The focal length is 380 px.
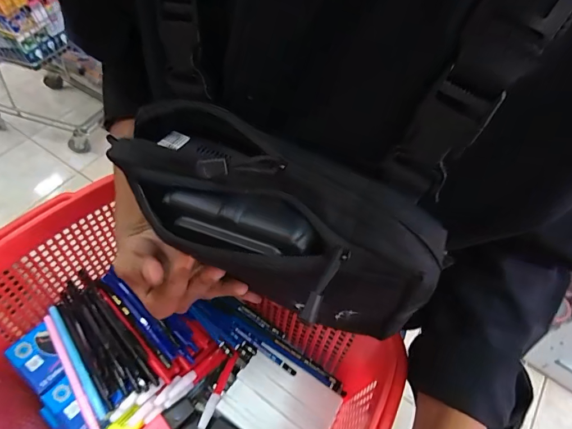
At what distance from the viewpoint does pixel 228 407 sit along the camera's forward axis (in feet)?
1.336

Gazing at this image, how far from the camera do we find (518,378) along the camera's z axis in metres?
0.274

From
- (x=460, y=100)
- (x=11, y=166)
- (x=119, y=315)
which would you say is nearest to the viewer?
(x=460, y=100)

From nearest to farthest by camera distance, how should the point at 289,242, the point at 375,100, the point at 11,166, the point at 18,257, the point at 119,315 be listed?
the point at 375,100
the point at 289,242
the point at 18,257
the point at 119,315
the point at 11,166

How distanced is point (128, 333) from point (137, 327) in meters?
0.012

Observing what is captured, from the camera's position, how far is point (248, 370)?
43.7 cm

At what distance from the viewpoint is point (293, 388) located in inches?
16.81

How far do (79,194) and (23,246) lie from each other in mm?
78

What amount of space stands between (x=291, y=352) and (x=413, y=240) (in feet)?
0.945

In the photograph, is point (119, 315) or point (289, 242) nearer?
point (289, 242)

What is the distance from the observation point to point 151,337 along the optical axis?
43.5cm

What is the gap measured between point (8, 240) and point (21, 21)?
127.9 cm

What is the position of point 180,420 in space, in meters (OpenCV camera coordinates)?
(-0.113, 0.219, 0.398)

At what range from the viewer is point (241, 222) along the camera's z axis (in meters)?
0.244

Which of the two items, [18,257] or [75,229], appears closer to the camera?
[18,257]

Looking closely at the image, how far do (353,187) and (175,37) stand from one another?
0.509 ft

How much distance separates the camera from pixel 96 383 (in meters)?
0.400

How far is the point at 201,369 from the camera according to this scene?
43.4cm

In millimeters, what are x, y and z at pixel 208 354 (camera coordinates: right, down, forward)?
(-92, 166, 445)

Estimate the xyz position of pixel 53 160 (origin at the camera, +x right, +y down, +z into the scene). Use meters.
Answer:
(-1.112, -0.259, 1.776)

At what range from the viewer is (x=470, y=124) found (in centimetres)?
19.4

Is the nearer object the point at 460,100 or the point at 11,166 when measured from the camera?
the point at 460,100

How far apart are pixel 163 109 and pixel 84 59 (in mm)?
1883
